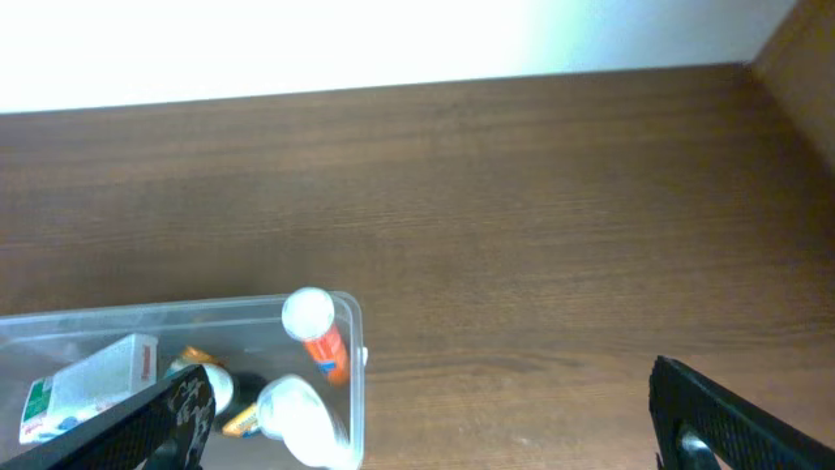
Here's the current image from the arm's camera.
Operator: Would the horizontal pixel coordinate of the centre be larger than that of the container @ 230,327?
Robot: Yes.
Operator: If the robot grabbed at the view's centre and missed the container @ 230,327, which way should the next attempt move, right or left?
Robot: Left.
